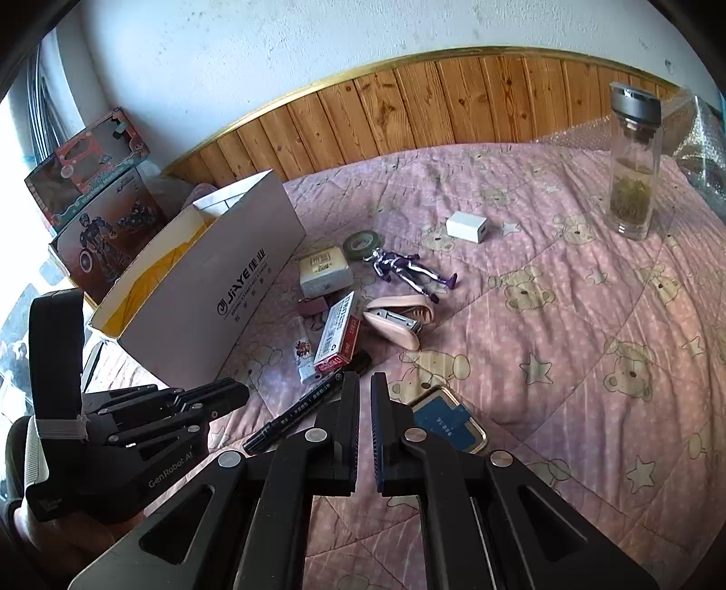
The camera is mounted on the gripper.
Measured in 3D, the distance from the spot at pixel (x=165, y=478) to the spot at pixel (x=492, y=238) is 35.0 centimeters.
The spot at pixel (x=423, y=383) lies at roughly 20.3 centimeters from the camera.
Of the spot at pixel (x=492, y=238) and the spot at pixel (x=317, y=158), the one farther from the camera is the spot at pixel (x=317, y=158).
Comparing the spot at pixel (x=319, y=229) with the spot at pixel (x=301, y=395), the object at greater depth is the spot at pixel (x=319, y=229).
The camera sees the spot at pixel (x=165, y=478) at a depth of 8.3 centimeters.
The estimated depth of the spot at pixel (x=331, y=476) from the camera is 6.8 centimeters.
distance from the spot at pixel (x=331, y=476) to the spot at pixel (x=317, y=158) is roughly 71.9 centimeters
